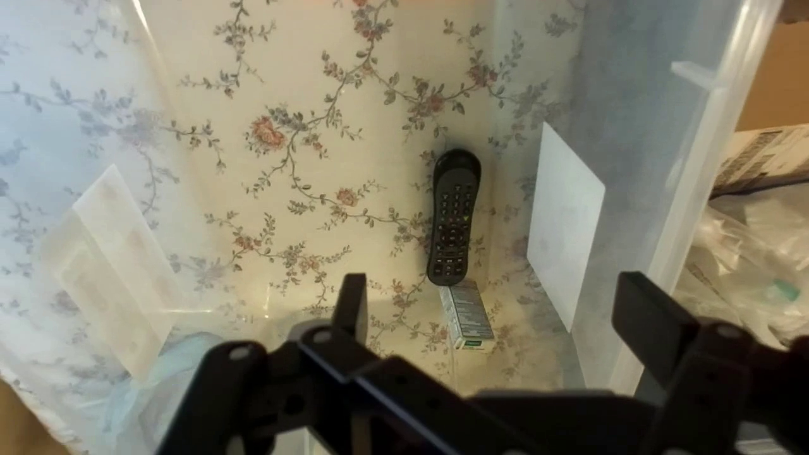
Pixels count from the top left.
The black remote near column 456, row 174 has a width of 4.3 centimetres.
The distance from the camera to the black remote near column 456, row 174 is 48.8 centimetres.
